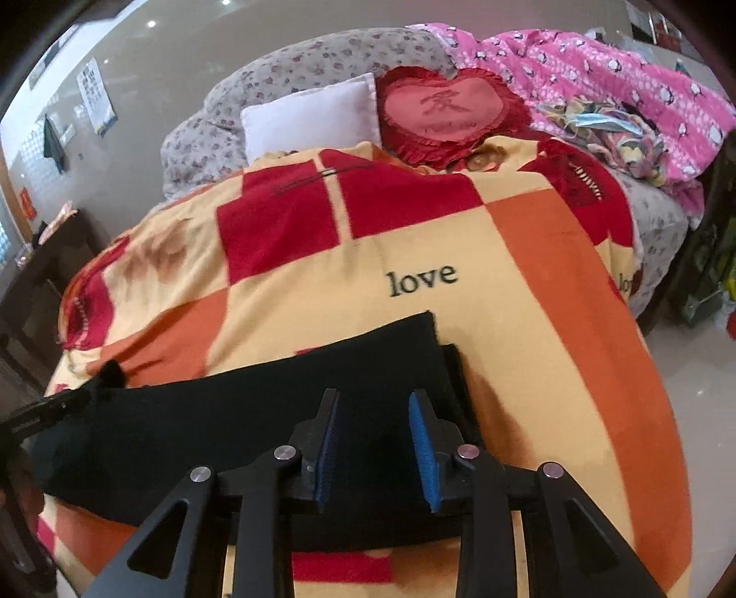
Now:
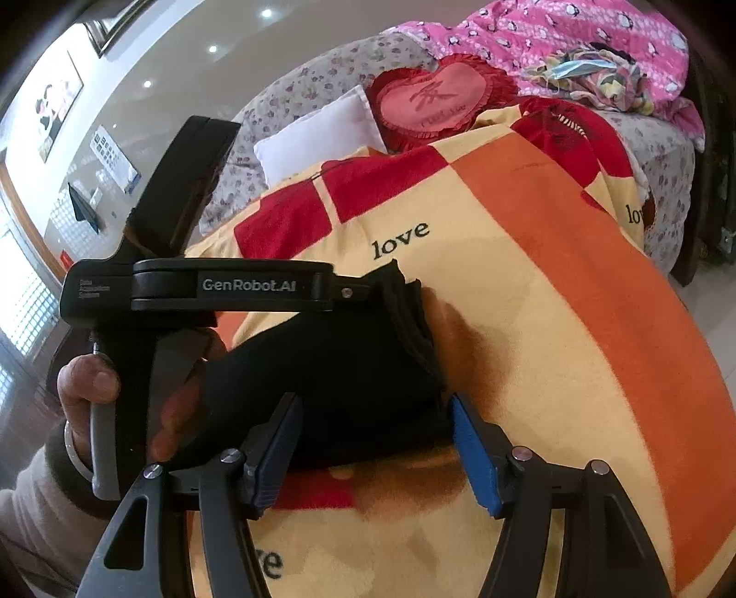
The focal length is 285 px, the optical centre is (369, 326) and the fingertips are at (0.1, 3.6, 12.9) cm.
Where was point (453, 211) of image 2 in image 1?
[484, 263]
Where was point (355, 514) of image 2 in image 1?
[396, 587]
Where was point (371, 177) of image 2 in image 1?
[396, 193]
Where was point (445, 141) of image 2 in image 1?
[481, 176]
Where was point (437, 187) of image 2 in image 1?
[469, 228]
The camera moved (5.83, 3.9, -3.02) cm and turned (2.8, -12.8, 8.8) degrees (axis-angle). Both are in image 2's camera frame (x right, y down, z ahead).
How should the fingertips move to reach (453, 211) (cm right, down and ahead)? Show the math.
In image 1: (484, 263)
Lens distortion: small
Corrected for the turn = (484, 263) rotated by (-2.8, 12.8, -8.8) degrees = (553, 247)
Disparity in x = 553 - 453 = 100 px
Pixels from centre = 553 - 369 = 184 px
Depth = (focal length * move right - pixels from centre * move ahead) / disparity = (285 * 5.83 - 184 * (-3.02)) / 100 = (1661.55 - (-555.68)) / 100 = 2217.23 / 100 = 22.2 cm
Right of the camera ≈ 7.1 cm
Down from the camera ≈ -9.8 cm
Offset = (right, down, depth) - fingertips = (7.1, -9.8, 22.2) - (0.1, 3.6, 12.9) = (7.0, -13.4, 9.3) cm
If I closed now, would that point be between the fingertips? no
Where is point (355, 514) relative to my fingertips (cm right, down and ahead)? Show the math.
In image 1: (396, 587)
Lens distortion: too large to triangulate
Depth by eye ≈ 11.1 cm
Right of the camera ≈ -0.6 cm
Down from the camera ≈ 8.7 cm
Offset = (right, down, depth) - fingertips = (-0.6, 8.7, 11.1) - (0.1, 3.6, 12.9) = (-0.7, 5.1, -1.8) cm
If I closed now, would that point be between the fingertips? no
